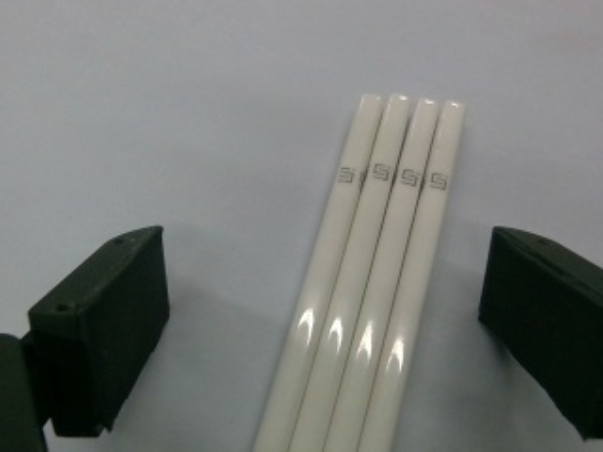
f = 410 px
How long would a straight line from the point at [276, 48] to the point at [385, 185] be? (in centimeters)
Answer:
Looks like 7.0 cm.
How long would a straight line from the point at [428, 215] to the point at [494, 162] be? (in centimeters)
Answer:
Looks like 3.4 cm.
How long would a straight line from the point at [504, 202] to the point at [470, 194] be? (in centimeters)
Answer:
Looks like 1.0 cm.
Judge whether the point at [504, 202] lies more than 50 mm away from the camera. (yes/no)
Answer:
Yes.
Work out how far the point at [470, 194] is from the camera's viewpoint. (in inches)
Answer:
That's 4.7 in.
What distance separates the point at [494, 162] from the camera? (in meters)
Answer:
The depth is 0.124 m.
